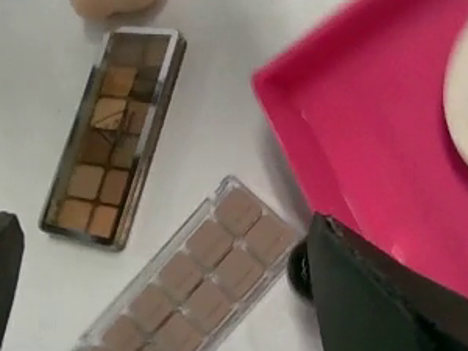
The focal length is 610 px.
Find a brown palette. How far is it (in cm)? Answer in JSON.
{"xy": [111, 145], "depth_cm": 34.4}
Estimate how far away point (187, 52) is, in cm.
35.3
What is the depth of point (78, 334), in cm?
31.8
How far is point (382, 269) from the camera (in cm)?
10.8
